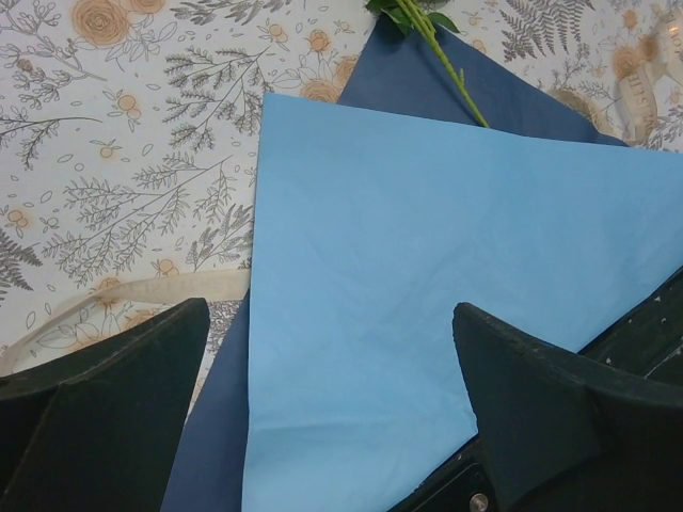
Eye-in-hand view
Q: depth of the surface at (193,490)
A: 32.6 centimetres
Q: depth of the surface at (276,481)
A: 31.3 centimetres
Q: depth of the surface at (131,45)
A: 32.6 centimetres
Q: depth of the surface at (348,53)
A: 37.6 centimetres
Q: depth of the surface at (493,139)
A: 40.2 centimetres
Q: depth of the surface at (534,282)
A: 40.3 centimetres
